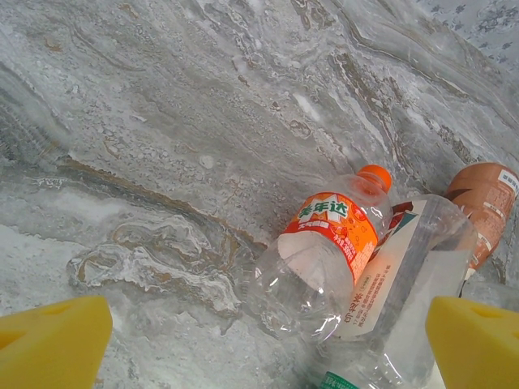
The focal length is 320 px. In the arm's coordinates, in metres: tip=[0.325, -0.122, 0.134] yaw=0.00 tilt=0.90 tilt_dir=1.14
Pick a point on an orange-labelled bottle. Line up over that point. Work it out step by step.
Orange-labelled bottle: at (328, 243)
Where the gripper would land: (175, 311)
Offset right in the picture ≈ 0.073 m
Offset up in the picture ≈ 0.039 m
Picture right, in the arm's axes = (cos(yaw), sin(yaw)) = (cos(0.00), sin(0.00)) = (1.000, 0.000)
Picture up, in the arm's axes = (-sin(yaw), cos(yaw)) = (0.000, 1.000)
Move = offset right · picture right + offset up · picture up = 0.073 · (1.000, 0.000) + 0.039 · (0.000, 1.000) = (0.073, 0.039) m
Target = tip + move = (0.325, -0.122) + (0.073, 0.039) = (0.398, -0.083) m
Length of the move = √(0.073² + 0.039²) = 0.083 m
Lined up to begin with (within 0.02 m)? 0.083 ≥ 0.02, so no
